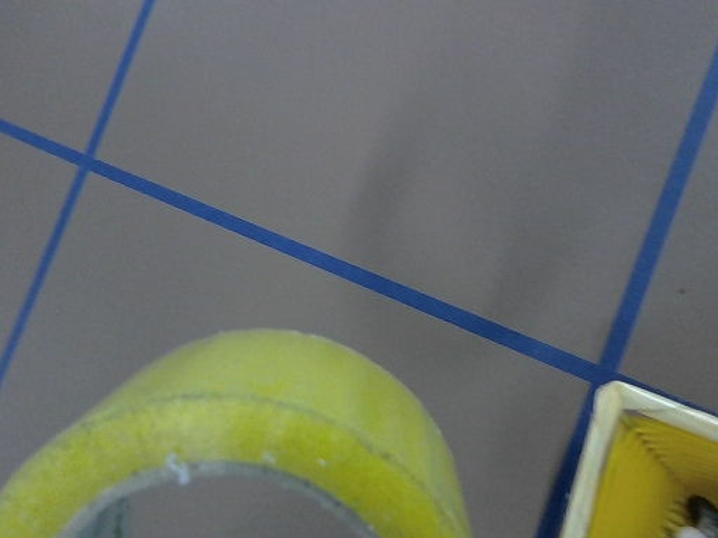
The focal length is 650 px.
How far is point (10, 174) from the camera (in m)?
0.520
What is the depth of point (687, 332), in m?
0.334
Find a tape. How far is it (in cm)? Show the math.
Pixel: (290, 408)
Edge pixels: (33, 457), (450, 457)
Span in the image = 450 - 33 = 417 px
True span ≈ 7.4 cm
Distance from the camera = focal length × true span / span in the image = 650 × 7.4 / 417 = 11.5 cm
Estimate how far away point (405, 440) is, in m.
0.113
